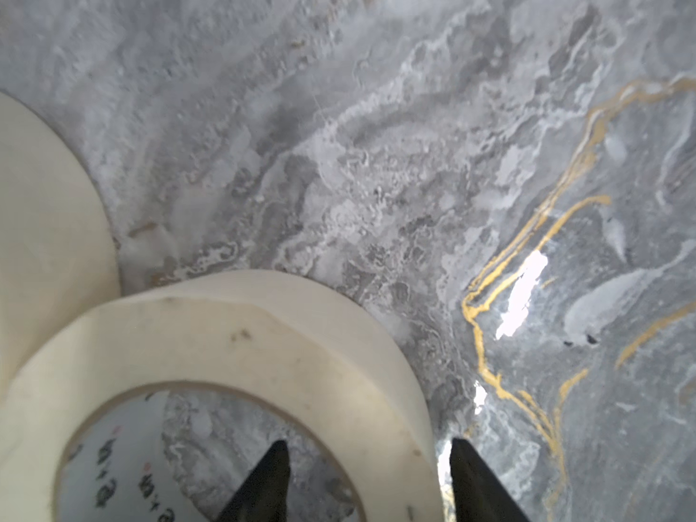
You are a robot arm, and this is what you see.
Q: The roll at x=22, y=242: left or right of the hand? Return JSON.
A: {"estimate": "left"}
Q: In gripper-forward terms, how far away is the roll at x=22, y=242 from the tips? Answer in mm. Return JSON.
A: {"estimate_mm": 13}
